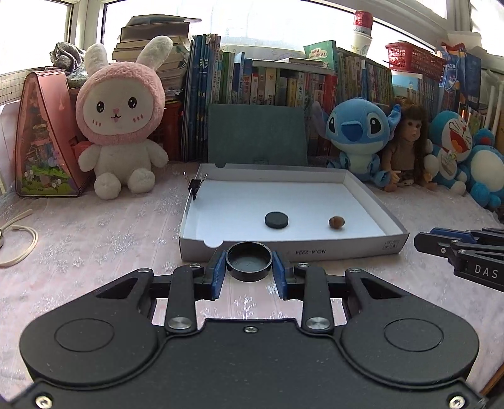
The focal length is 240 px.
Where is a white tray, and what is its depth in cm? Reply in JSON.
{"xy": [235, 198], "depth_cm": 38.7}
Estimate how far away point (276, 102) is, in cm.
53.0
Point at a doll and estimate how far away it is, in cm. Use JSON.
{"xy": [403, 154], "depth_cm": 49.0}
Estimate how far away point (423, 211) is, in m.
0.400
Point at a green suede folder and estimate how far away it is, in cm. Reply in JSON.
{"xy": [244, 134], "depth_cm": 47.3}
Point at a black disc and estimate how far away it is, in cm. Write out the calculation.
Position in the image: (275, 219)
Edge pixels: (265, 220), (288, 220)
Size in the image = 288 − 265 = 23 px
True size ≈ 3.3 cm
Depth = focal length × true size ÷ size in the image = 240 × 3.3 ÷ 23 = 34.4 cm
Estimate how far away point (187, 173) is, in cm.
45.7
